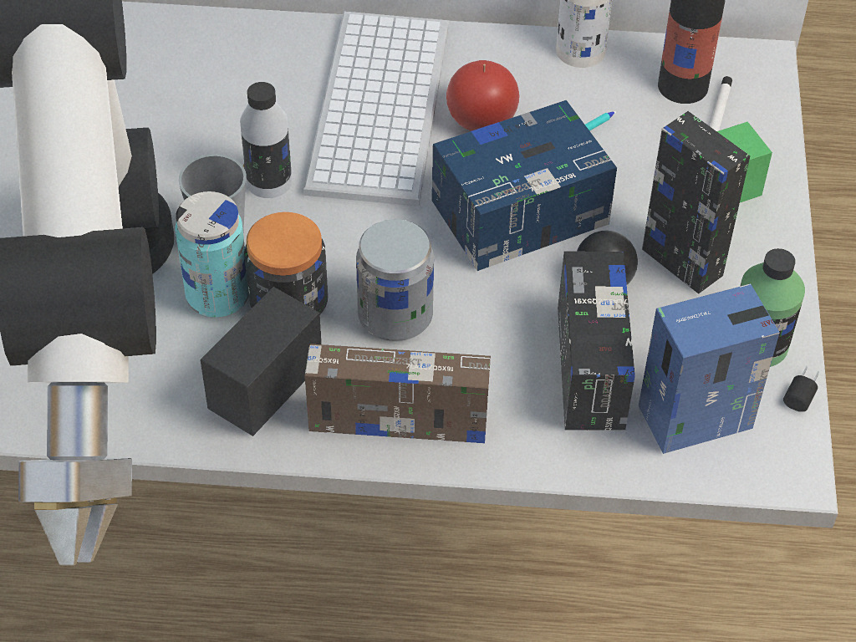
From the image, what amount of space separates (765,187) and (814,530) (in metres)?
0.919

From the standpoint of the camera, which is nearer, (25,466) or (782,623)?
(25,466)

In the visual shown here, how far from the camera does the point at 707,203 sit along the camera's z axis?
67.39 inches

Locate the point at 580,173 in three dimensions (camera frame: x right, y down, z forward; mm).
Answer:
(162, -156, 1794)

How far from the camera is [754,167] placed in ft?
6.084

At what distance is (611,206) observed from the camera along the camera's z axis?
1.849 m

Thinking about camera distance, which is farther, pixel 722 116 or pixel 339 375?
pixel 722 116

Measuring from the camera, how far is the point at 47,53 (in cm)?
144.9

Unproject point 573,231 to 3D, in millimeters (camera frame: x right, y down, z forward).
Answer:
(159, -98, 1850)

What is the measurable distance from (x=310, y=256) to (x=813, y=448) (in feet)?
1.767

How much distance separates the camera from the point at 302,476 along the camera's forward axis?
166.1cm

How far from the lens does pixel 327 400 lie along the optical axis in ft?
5.407

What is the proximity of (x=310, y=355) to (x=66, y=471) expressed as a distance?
37.4 centimetres

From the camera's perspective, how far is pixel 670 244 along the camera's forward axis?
5.911 feet

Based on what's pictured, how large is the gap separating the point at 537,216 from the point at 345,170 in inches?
9.29

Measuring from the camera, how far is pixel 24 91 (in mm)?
1441

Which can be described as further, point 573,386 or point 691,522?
point 691,522
